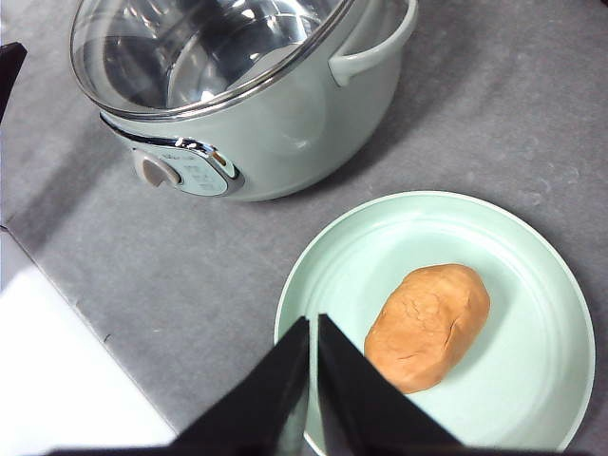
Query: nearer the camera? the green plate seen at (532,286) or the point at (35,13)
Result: The green plate seen at (532,286)
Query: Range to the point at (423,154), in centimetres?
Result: ~35.7 centimeters
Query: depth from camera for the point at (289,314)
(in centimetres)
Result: ~31.6 centimeters
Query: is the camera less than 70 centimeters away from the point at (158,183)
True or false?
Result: True
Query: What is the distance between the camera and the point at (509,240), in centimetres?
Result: ~29.4 centimeters
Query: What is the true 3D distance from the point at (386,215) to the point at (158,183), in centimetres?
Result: ~17.7 centimeters
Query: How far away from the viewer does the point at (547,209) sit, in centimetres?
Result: ~30.9 centimeters
